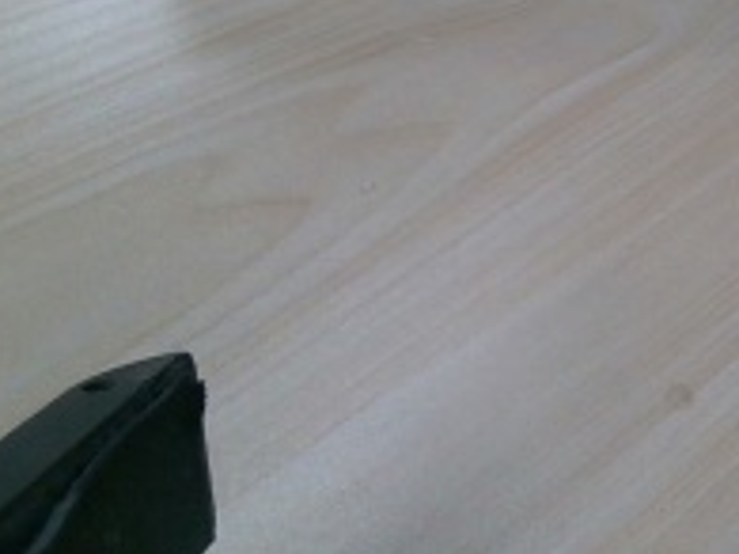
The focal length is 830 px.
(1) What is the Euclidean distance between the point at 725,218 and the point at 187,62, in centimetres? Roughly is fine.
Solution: 14 centimetres.
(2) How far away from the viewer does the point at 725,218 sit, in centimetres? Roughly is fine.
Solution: 20 centimetres.
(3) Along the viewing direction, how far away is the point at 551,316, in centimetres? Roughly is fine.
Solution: 18 centimetres.
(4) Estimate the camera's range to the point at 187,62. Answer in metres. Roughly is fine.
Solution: 0.21 metres.
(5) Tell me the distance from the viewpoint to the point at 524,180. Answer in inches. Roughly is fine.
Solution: 8 inches.
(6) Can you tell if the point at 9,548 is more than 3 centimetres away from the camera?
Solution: Yes.
